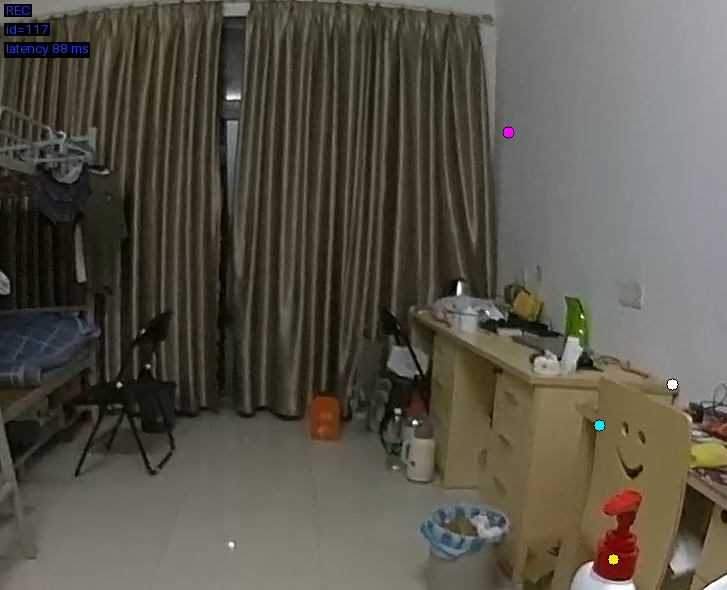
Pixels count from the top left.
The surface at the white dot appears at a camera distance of 1.9 m.
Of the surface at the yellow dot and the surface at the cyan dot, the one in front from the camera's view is the surface at the yellow dot.
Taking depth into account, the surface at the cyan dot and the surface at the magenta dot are 2.7 m apart.
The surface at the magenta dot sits 3.6 m from the camera.
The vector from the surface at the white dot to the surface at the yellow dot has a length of 1.8 m.
